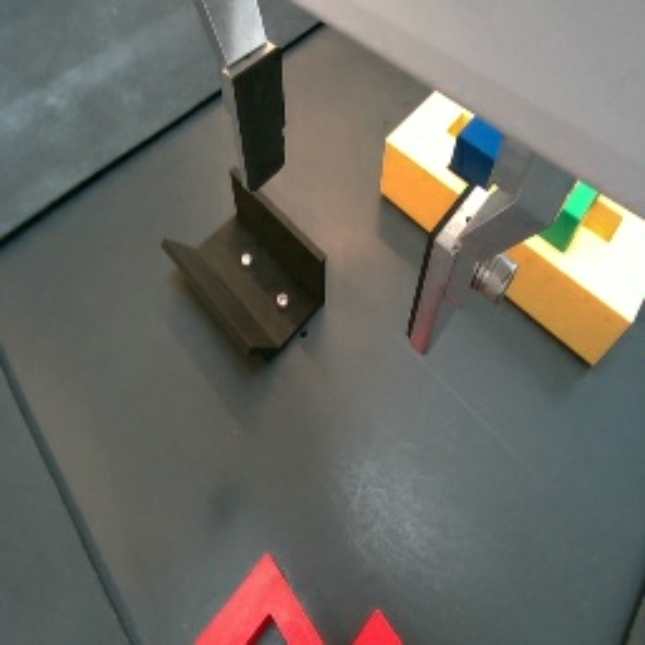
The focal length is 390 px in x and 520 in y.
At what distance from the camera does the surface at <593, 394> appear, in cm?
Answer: Estimated at 32.1 cm.
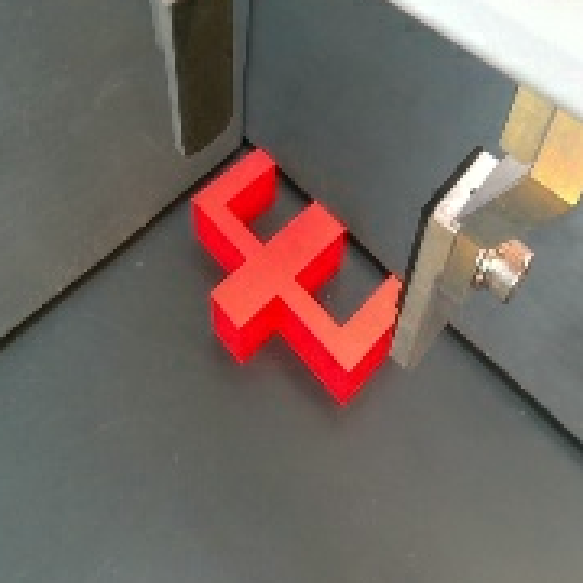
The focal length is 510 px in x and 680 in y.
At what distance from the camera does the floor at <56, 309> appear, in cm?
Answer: Estimated at 35.6 cm.
